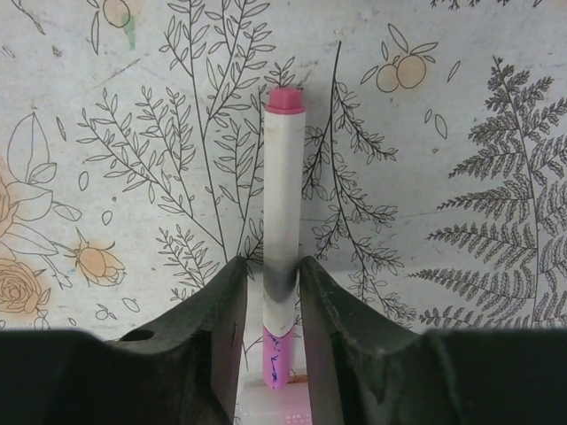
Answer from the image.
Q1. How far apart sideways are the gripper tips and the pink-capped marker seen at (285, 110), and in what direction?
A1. right 0.4 cm

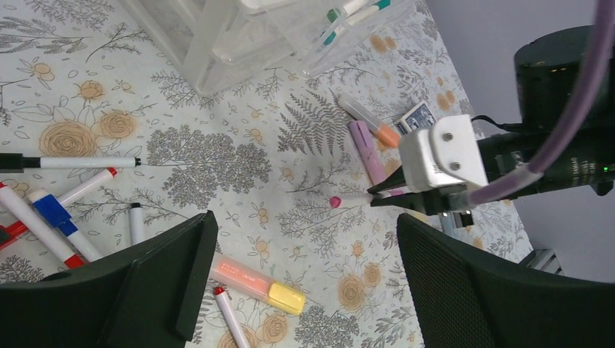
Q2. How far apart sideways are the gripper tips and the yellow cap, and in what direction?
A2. left 1.9 cm

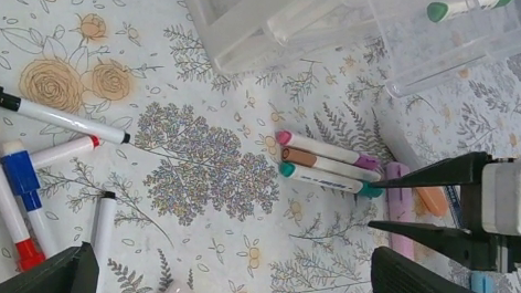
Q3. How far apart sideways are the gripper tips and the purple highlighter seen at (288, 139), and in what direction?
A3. right 4.5 cm

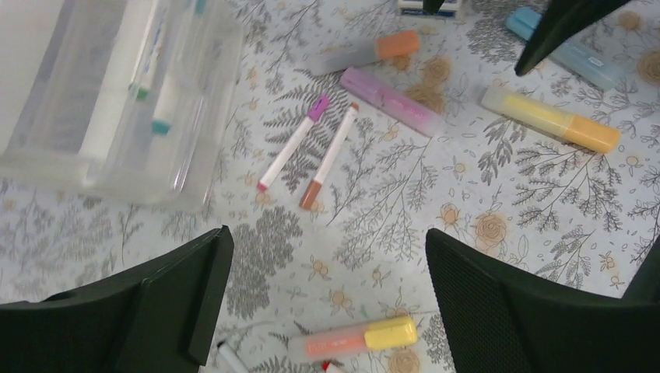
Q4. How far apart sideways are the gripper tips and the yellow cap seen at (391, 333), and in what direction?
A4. right 5.4 cm

